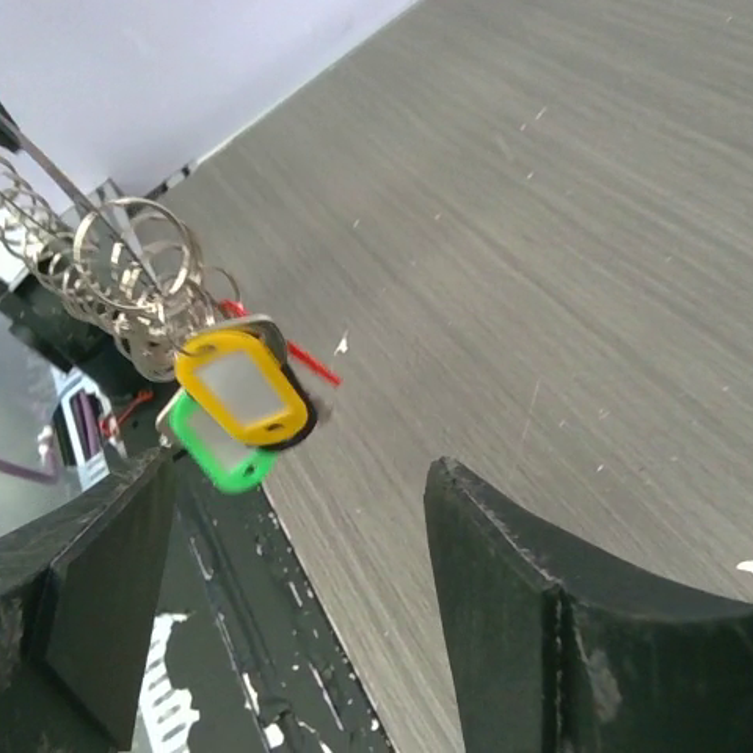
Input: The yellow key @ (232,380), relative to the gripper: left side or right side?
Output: Left.
